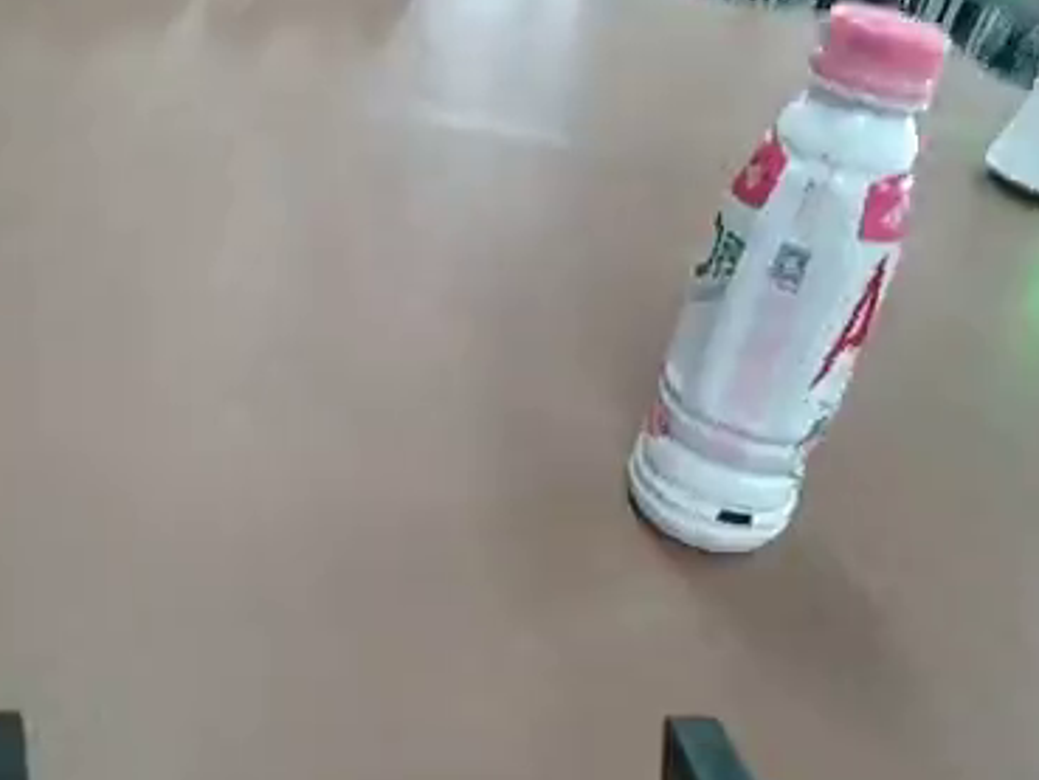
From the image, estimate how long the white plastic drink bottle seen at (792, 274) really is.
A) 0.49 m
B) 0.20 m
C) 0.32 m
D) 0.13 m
B)
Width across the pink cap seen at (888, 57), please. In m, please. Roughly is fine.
0.04 m
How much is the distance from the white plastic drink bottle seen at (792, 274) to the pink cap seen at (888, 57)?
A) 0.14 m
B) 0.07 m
B)
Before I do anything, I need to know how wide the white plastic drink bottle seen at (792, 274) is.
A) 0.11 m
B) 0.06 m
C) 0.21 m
B)
